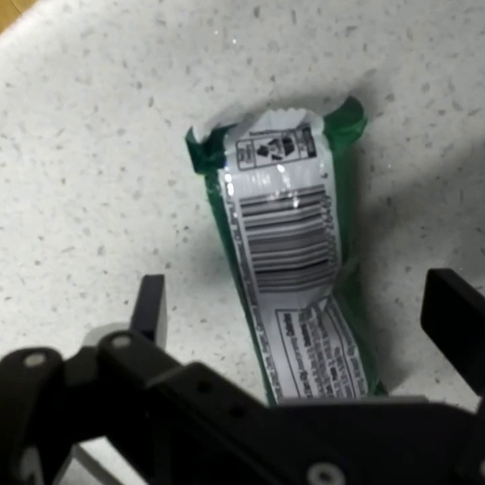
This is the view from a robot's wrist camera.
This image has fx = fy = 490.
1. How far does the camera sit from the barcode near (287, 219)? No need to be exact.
14 cm
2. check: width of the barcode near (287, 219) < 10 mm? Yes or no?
no
